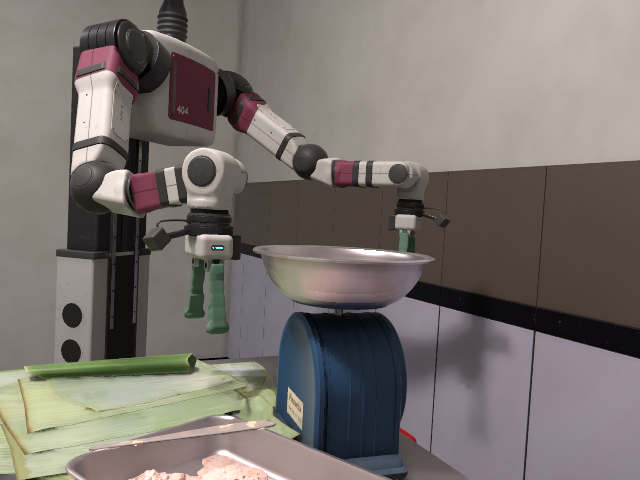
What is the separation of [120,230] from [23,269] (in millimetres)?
1956

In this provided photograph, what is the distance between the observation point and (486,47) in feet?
5.137

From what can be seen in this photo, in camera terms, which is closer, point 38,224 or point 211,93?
point 211,93

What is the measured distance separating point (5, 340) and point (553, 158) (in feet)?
9.093

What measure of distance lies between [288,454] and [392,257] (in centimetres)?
27.2

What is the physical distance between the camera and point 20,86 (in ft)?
9.406

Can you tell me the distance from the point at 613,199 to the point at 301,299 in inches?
35.69

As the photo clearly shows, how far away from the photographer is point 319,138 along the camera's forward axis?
2441 mm

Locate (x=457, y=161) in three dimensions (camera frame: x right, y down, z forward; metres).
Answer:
(0.403, -0.230, 1.660)

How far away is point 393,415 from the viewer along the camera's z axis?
60.1 cm

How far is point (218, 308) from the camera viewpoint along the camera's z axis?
0.769 m

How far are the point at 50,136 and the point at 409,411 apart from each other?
2.297 metres

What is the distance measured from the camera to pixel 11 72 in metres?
2.846

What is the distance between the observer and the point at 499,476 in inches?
58.36

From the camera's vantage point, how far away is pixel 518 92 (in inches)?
57.49

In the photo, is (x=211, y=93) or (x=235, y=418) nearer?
(x=235, y=418)

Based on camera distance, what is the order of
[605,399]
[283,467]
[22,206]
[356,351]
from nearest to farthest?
[283,467], [356,351], [605,399], [22,206]

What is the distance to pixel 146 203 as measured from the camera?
0.883 metres

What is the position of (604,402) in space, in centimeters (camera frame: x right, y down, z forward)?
(61.4, 35.1, 122.2)

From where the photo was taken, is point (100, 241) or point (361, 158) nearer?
point (100, 241)

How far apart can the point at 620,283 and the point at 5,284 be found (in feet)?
9.252

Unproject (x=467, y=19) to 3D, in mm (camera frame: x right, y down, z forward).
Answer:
(426, -637, 1636)

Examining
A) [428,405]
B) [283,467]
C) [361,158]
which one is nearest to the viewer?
[283,467]
